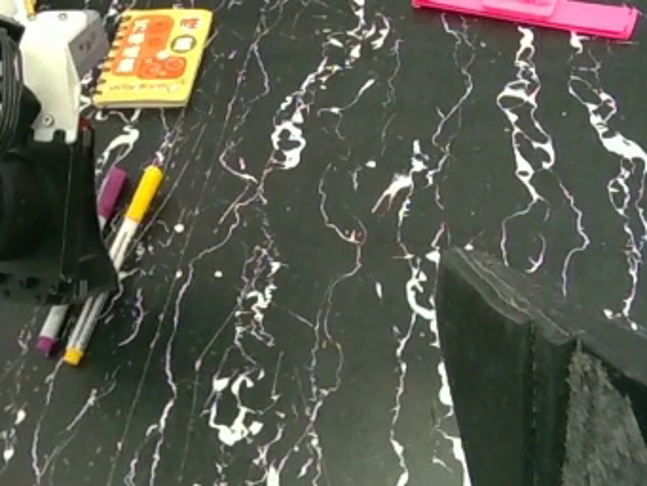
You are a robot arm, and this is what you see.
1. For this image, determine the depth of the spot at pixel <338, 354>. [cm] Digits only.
43.5
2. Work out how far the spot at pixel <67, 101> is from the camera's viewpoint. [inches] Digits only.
14.3
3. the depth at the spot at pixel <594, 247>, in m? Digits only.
0.448
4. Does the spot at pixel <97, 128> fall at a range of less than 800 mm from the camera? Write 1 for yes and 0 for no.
1
